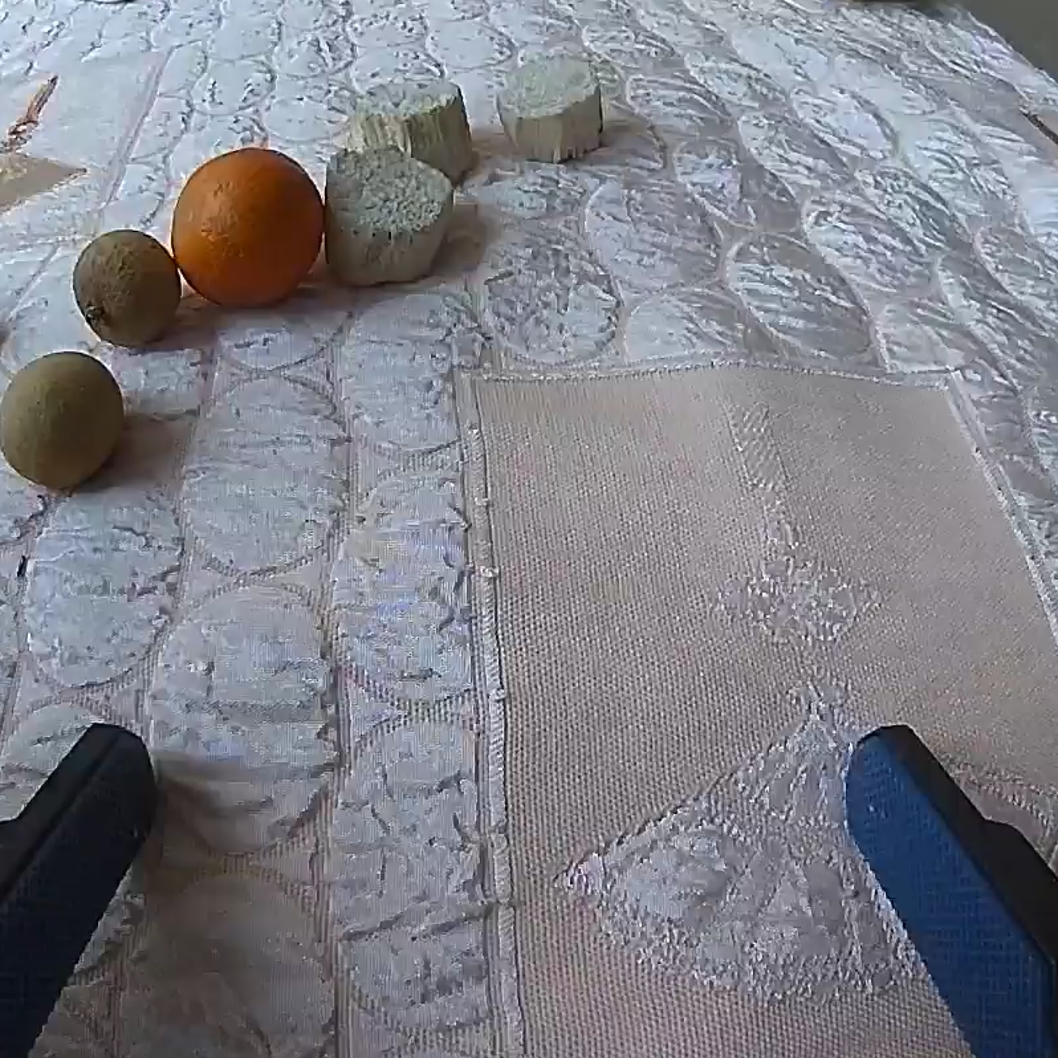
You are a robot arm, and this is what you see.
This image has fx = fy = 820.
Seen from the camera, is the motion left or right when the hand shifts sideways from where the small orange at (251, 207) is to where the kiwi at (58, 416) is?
left
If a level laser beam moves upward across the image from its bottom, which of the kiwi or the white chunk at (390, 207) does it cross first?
the kiwi
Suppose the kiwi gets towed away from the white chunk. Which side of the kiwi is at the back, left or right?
right
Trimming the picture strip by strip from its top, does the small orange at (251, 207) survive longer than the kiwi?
no
